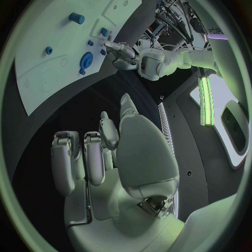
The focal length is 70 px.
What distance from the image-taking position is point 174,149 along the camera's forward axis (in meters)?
1.308

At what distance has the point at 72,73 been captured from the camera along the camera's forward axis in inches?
7.64

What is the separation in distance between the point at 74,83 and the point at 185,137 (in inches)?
75.49

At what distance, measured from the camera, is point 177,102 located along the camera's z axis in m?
1.895

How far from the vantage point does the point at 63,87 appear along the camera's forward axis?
0.204m

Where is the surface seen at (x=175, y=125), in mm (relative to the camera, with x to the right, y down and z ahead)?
(1384, -19, 1599)

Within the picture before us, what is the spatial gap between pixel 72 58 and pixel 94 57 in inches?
4.96

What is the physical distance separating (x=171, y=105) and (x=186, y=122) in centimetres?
82.7

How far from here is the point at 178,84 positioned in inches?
82.99

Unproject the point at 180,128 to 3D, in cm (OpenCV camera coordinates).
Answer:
(140.5, 5.6, 143.2)

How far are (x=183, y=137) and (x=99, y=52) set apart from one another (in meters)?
1.851

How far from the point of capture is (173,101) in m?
2.089

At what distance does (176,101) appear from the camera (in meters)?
1.940

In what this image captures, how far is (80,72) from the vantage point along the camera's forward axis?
0.224m

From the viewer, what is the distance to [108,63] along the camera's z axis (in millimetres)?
424

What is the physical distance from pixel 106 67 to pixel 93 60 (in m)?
0.213

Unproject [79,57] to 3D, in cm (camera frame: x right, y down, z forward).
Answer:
(-15.5, -19.1, 17.3)
